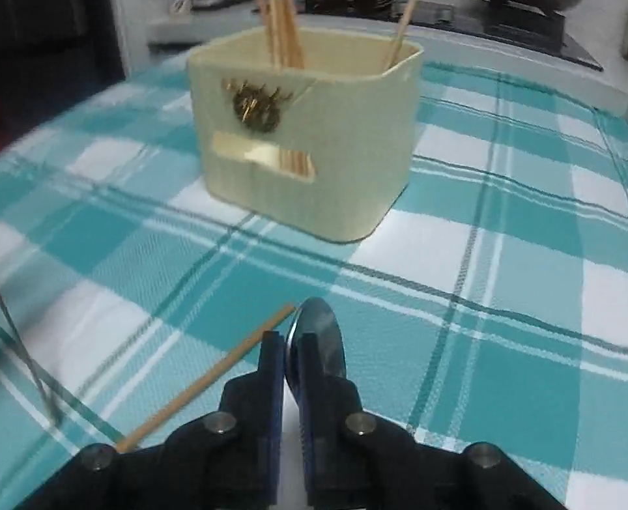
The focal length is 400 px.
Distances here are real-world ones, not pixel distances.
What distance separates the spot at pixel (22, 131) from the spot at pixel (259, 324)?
62.3 inches
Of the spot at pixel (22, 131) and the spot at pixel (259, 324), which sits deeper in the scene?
The spot at pixel (22, 131)
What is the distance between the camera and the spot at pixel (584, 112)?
20.0 inches
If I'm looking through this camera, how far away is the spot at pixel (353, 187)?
10.3 inches
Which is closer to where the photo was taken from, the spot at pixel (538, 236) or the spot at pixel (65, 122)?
The spot at pixel (538, 236)
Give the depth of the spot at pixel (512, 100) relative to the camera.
20.4 inches
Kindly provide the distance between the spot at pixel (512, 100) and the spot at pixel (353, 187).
16.5 inches
